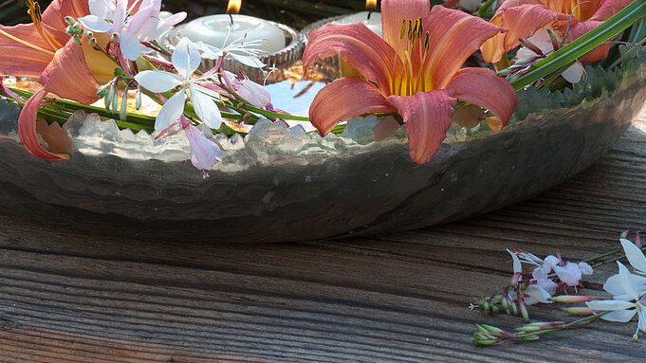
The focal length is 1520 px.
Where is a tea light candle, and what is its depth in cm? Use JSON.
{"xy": [235, 31], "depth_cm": 80.1}
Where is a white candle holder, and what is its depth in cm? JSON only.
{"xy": [235, 30], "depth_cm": 80.4}
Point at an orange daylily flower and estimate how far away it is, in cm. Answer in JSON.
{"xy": [409, 71], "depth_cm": 67.3}
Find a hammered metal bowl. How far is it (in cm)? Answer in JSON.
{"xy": [251, 162], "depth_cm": 66.9}
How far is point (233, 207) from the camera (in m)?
0.685
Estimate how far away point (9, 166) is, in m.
0.696
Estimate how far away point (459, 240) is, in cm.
72.8
